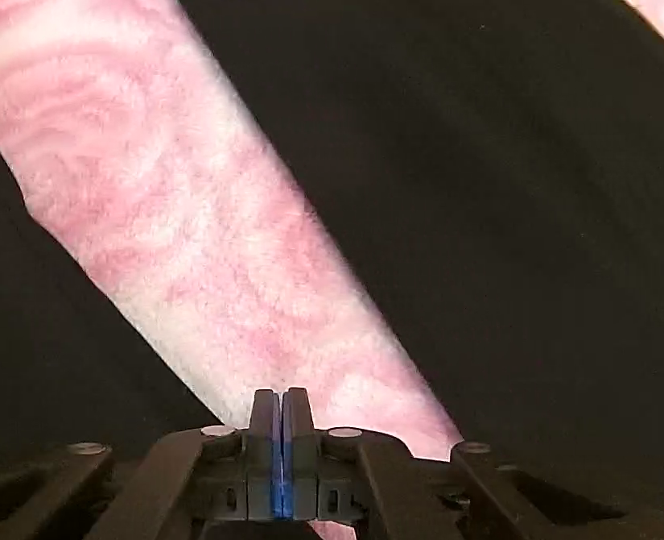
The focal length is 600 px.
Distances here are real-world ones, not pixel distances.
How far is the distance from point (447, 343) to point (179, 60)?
146 millimetres

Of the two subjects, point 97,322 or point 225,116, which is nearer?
point 97,322

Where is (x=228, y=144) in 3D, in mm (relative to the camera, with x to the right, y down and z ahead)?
(-36, -44, 206)

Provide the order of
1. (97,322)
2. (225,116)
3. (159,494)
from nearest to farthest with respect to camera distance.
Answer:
(159,494) < (97,322) < (225,116)

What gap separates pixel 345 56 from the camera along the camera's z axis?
221 millimetres

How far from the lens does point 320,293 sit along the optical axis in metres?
0.186

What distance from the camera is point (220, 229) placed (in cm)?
19.2

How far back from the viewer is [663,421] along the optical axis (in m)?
0.172

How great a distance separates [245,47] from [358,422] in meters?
0.146

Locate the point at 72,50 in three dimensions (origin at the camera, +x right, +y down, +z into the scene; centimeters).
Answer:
(-10.5, -9.1, 21.9)

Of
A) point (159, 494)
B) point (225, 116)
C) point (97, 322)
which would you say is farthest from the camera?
point (225, 116)

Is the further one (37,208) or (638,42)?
(638,42)

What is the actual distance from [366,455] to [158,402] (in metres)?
0.088

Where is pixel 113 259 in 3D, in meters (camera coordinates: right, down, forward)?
(-0.070, -0.004, 0.183)

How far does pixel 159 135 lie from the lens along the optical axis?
0.205 metres

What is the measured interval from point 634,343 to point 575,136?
8.2 centimetres

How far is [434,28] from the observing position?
23.0 centimetres

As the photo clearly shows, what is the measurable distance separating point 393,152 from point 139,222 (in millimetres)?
89

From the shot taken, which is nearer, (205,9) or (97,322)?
(97,322)

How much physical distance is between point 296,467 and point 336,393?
2.73 inches

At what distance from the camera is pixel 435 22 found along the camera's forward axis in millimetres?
231

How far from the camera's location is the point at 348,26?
0.227 meters

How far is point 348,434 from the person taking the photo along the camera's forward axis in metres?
0.106
